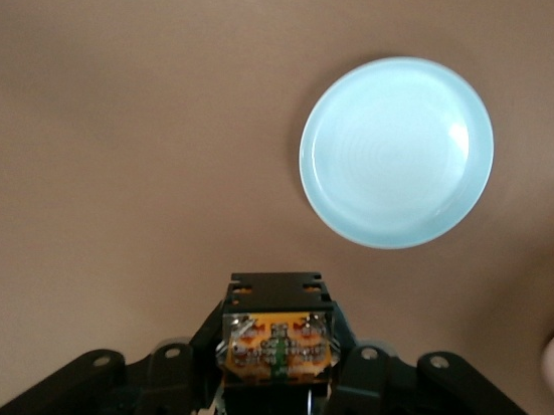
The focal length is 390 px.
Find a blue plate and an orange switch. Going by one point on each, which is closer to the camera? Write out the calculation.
Blue plate: pixel (395, 152), depth ≈ 38.8 cm
Orange switch: pixel (279, 345), depth ≈ 12.1 cm
Comparison: 12.1 < 38.8
Answer: orange switch
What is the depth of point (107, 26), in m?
0.36
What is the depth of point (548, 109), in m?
0.38
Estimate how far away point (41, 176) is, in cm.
40.4
